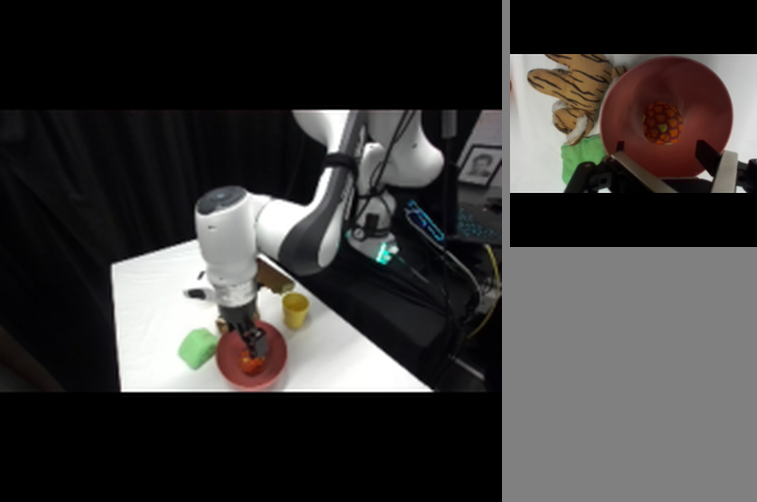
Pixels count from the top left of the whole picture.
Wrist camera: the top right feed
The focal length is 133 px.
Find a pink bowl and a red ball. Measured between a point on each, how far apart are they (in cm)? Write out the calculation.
Pink bowl: at (714, 94), depth: about 17.8 cm
Red ball: at (662, 122), depth: about 21.8 cm
Offset across the image: about 7.2 cm
Depth offset = 21.8 - 17.8 = 4.0 cm
Straight-line distance = sqrt(offset across the image^2 + depth offset^2) = sqrt(7.2^2 + 4.0^2) = 8.2 cm
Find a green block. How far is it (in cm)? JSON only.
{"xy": [582, 157], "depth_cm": 21.9}
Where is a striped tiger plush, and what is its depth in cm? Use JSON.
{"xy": [582, 91], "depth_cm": 16.1}
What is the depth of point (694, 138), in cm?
22.2
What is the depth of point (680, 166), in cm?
21.3
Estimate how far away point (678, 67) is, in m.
0.168
